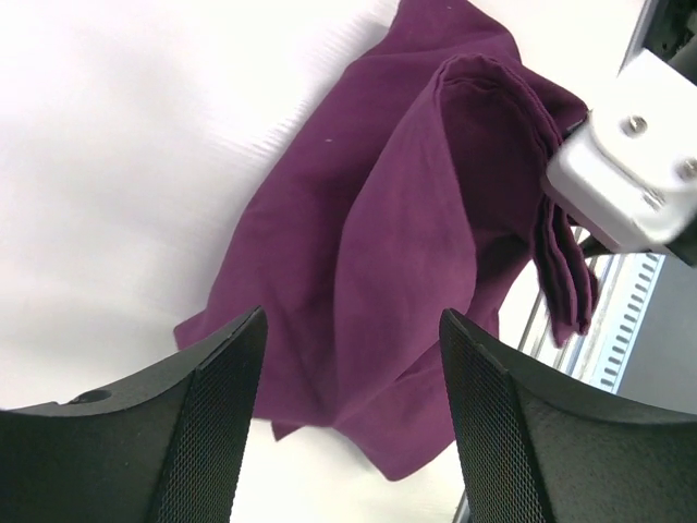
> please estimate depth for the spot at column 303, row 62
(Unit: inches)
Approx. 11.1 inches
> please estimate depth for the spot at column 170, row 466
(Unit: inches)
Approx. 3.0 inches
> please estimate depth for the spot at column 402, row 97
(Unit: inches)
Approx. 9.4 inches
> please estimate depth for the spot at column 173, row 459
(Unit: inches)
Approx. 3.0 inches
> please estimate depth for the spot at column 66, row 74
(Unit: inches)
Approx. 9.3 inches
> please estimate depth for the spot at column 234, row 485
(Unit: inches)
Approx. 4.5 inches
